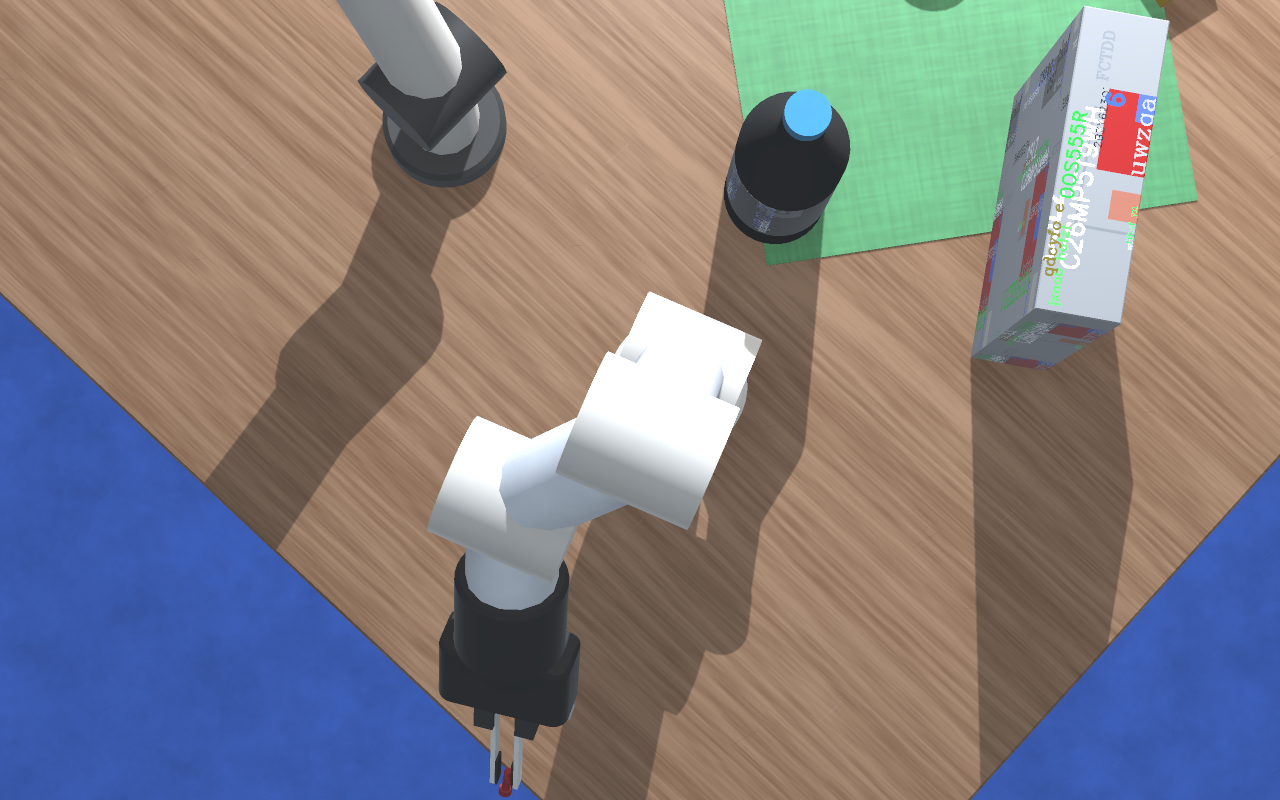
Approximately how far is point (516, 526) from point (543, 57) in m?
0.500

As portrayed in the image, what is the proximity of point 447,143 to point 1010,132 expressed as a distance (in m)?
0.418

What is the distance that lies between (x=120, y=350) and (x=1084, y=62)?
0.737 m

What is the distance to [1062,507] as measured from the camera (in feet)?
6.496

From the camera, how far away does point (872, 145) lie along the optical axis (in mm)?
2001

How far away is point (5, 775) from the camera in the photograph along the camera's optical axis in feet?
9.083

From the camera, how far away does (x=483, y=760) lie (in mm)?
2780

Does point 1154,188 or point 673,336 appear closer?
point 673,336

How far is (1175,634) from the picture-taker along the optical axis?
9.206ft

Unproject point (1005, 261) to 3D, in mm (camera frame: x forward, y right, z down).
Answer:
(1886, 256, -97)

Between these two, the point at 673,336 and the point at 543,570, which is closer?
the point at 543,570

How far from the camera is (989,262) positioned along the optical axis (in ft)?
6.481

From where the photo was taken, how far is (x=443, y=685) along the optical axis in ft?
5.840

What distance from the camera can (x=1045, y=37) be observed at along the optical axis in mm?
2011

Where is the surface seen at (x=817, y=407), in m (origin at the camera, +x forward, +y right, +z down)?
(1.983, 0.131, 0.006)

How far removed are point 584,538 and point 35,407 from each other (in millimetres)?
1026
